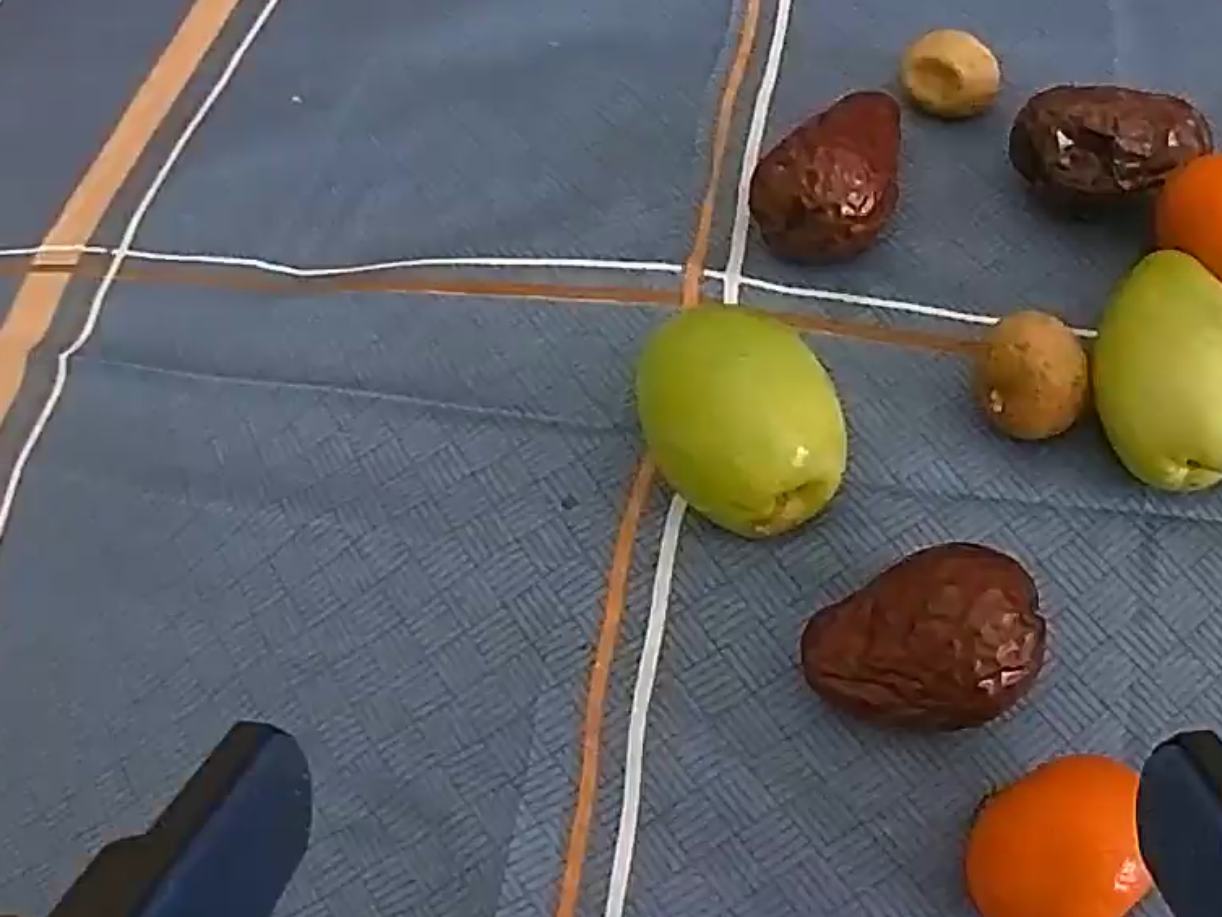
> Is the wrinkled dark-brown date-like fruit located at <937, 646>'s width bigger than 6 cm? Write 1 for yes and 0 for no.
0
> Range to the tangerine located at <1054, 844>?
14.3 cm
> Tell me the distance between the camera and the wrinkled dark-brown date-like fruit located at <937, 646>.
16.4 cm
